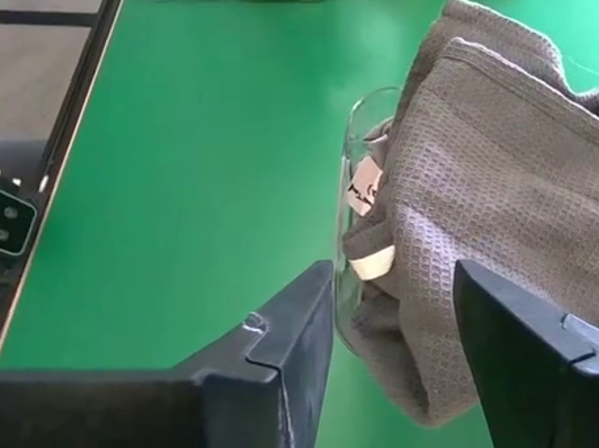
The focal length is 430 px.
Measured at the fingertips, my distance to the topmost grey towel at column 562, row 185 is 5.8 in.
